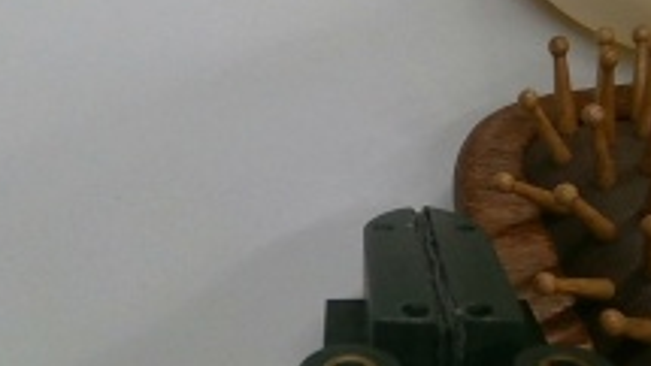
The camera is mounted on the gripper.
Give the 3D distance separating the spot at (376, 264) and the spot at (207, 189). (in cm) 5.3 cm
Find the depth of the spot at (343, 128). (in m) Somewhere near 0.134 m.
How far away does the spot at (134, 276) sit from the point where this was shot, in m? 0.115 m from the camera.
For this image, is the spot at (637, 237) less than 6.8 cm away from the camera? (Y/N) N.
